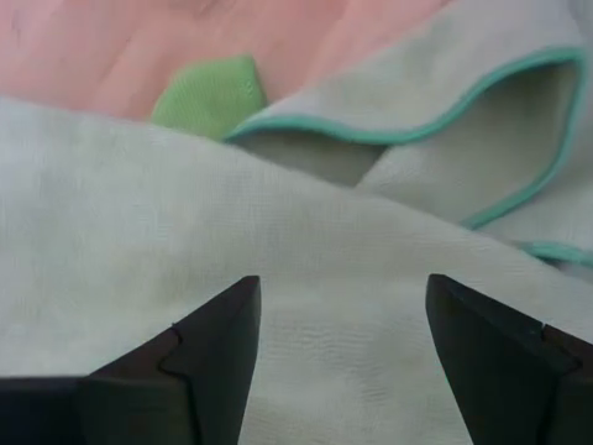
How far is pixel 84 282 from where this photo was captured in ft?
0.540

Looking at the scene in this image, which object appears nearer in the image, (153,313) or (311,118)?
(153,313)

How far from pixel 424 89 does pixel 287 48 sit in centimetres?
7.6

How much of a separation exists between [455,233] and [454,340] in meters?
0.090

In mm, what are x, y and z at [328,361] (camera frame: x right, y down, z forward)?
(12, 54, 156)

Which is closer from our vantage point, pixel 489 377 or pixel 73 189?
pixel 489 377

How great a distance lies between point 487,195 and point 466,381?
0.452 ft

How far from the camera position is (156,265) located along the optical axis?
162 millimetres

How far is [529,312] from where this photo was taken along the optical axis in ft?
0.531

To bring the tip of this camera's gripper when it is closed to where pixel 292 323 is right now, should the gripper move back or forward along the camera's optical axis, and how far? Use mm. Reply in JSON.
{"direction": "forward", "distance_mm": 49}

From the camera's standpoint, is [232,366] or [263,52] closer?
[232,366]

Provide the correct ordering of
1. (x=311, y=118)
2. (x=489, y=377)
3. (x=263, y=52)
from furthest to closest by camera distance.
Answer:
(x=263, y=52) → (x=311, y=118) → (x=489, y=377)

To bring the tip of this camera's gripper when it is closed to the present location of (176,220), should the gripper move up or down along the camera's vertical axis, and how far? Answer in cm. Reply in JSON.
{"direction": "up", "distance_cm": 2.1}

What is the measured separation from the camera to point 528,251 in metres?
0.191

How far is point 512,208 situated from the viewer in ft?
0.641

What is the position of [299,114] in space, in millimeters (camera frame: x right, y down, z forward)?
(2, -49, 182)

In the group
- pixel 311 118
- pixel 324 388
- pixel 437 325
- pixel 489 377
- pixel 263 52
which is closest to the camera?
pixel 489 377

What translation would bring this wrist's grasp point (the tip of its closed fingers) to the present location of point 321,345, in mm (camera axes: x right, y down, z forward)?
(-4, 28, 47)

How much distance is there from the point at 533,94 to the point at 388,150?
81mm

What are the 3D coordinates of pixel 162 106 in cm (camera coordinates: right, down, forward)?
(-6.4, -5.5, 19.3)

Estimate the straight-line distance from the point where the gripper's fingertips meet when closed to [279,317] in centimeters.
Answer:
5.6

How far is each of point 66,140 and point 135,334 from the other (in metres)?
0.088

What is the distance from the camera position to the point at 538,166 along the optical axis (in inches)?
7.87

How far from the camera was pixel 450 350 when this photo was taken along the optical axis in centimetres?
9.1

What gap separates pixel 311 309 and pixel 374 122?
0.096 m

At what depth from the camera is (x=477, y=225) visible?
0.640 ft

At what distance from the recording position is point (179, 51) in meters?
0.219
